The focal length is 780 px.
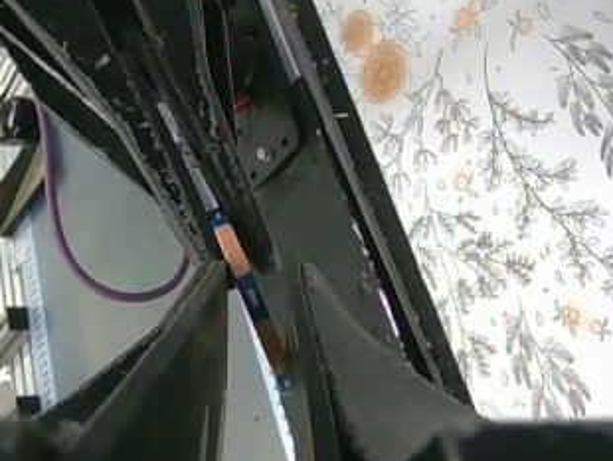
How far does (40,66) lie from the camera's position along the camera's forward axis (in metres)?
0.18

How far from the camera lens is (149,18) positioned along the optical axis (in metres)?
0.14

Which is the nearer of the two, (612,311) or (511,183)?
(612,311)

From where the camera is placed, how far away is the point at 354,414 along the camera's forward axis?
7.7 cm

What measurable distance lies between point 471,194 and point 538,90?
0.07 meters

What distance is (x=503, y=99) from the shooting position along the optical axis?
0.42 m

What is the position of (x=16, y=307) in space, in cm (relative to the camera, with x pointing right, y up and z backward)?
(-33.8, -9.0, -89.2)

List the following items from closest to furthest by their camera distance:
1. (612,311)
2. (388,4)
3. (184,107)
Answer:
(184,107), (612,311), (388,4)

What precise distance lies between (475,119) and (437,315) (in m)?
0.11

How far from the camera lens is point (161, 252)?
2.194 feet

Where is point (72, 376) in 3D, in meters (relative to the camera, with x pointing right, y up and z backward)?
(-0.240, -0.149, -0.788)

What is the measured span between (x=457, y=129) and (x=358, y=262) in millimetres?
105

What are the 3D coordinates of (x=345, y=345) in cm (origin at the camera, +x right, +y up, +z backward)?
(0.5, -1.4, -10.0)

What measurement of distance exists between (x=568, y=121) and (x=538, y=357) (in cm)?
11.7

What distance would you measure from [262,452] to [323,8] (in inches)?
12.24

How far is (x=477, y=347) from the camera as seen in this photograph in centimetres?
42.0

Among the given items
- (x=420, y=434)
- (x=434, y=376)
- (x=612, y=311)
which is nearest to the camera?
(x=420, y=434)

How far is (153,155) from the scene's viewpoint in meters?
0.14

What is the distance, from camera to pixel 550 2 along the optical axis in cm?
39.9

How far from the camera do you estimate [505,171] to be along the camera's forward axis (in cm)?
41.3

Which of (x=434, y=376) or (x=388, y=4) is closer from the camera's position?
(x=434, y=376)

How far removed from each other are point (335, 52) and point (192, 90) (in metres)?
0.39
